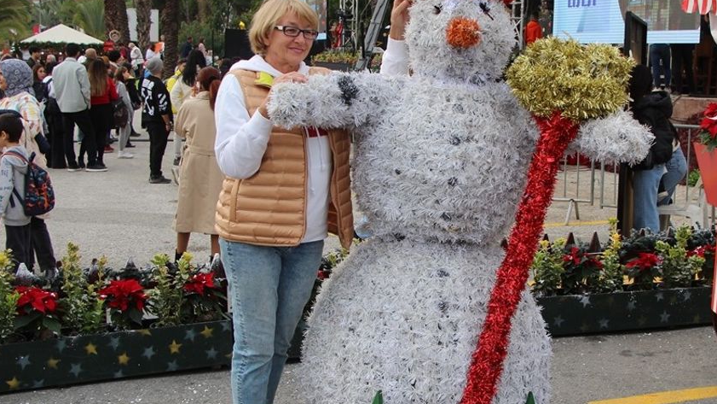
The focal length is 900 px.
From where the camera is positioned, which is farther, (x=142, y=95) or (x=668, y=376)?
(x=142, y=95)

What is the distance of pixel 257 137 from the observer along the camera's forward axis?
318cm

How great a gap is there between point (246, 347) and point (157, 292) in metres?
1.81

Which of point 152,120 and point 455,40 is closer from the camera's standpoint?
point 455,40

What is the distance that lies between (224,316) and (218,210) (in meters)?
1.83

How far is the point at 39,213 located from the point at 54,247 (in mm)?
1811

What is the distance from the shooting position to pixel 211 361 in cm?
501

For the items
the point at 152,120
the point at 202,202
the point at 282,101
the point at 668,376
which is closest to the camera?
the point at 282,101

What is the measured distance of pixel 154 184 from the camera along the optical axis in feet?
38.5

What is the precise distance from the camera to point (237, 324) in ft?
11.3

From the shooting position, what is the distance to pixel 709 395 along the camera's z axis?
4662mm

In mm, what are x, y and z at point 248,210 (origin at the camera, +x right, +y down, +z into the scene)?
(-397, 31, 3299)

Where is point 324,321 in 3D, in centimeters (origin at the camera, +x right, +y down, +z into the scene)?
(-13, 46, 346)

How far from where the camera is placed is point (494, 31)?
327 centimetres

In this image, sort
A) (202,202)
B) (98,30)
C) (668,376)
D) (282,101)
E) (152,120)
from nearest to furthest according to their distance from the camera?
(282,101)
(668,376)
(202,202)
(152,120)
(98,30)

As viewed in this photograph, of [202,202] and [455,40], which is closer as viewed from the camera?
[455,40]

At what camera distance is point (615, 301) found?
5.61 meters

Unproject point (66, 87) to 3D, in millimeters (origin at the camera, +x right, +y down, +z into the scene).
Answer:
(-3855, -1518, 12265)

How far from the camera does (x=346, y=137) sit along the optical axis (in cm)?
345

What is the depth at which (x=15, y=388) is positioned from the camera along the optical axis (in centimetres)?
468

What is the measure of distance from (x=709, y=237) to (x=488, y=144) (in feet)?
11.9

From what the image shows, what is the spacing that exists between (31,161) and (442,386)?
4.06m

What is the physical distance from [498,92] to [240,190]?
1.02m
